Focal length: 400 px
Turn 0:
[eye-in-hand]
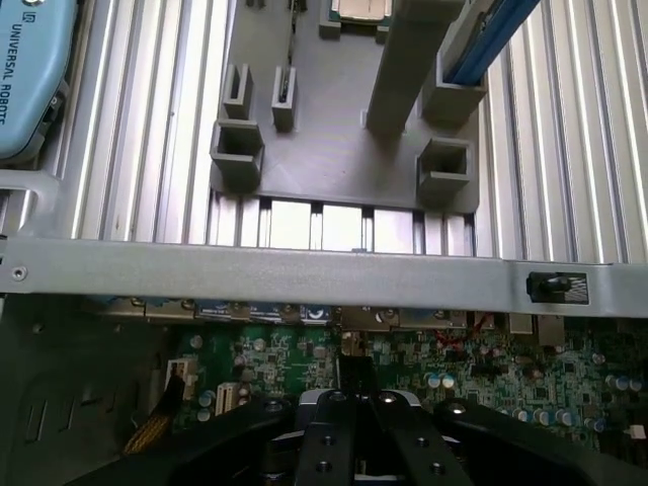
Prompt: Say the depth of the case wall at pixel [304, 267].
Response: 12.2 centimetres.

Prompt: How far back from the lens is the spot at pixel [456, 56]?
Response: 27.3 centimetres.

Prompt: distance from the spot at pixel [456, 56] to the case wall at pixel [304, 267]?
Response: 22.7 centimetres.

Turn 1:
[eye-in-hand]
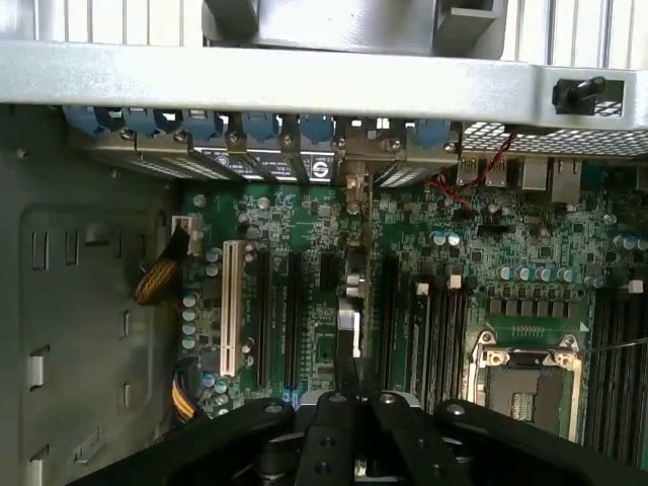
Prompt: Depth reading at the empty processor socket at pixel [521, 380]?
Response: 26.4 centimetres.

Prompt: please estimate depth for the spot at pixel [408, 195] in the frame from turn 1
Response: 26.0 centimetres.

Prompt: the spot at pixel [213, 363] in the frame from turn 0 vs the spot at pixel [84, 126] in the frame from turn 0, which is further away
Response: The spot at pixel [84, 126] in the frame from turn 0.

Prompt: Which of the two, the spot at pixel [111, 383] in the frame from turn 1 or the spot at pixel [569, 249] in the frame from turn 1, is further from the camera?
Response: The spot at pixel [569, 249] in the frame from turn 1.

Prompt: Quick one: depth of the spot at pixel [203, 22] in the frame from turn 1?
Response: 26.9 centimetres.

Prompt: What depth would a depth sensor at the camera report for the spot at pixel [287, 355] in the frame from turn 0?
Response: 26.3 centimetres.

